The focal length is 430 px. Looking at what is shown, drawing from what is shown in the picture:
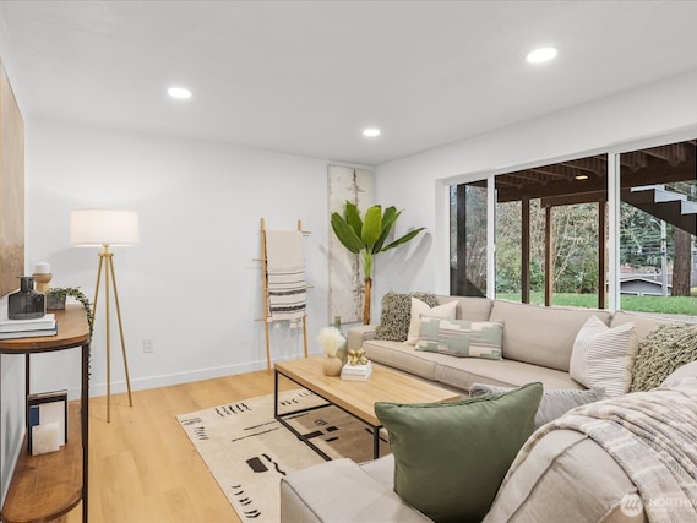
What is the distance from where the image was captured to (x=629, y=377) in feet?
7.92

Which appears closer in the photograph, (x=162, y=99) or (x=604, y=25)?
(x=604, y=25)

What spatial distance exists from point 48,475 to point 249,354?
8.42 ft

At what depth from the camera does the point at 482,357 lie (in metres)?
3.25

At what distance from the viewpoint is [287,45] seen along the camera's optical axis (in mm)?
2352

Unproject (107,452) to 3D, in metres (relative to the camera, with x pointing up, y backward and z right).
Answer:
(-1.20, -2.68, -1.52)

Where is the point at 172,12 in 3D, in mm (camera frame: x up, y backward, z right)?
(1180, -2028, -838)

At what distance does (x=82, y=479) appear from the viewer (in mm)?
1871

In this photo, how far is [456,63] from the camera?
102 inches

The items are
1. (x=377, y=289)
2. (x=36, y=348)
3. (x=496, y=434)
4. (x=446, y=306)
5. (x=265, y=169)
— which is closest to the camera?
(x=496, y=434)

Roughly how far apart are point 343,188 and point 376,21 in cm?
307

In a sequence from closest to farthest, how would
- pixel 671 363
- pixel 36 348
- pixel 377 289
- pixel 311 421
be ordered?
pixel 36 348, pixel 671 363, pixel 311 421, pixel 377 289

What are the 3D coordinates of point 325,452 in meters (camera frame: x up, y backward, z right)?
(-1.16, -2.62, -0.14)

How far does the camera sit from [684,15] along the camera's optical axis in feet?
6.94

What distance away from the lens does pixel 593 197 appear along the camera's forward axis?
11.6 ft

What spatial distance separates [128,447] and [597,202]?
12.8 ft

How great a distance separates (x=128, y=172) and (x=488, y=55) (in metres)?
3.12

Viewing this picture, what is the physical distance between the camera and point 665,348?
2.23 m

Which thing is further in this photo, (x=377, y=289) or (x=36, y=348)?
(x=377, y=289)

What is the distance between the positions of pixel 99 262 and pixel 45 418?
1667 millimetres

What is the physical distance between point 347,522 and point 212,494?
1474mm

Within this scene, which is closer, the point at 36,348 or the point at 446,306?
the point at 36,348

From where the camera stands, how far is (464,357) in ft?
10.8
